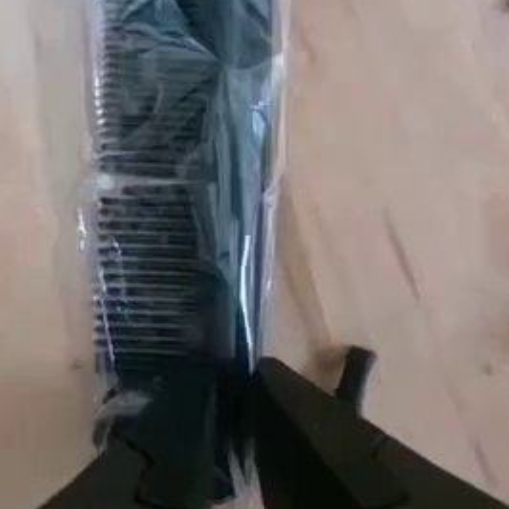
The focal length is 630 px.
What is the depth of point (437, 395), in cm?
8.9
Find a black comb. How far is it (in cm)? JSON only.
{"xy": [182, 75], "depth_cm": 8.1}
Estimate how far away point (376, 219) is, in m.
0.084
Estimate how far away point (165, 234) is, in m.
0.083
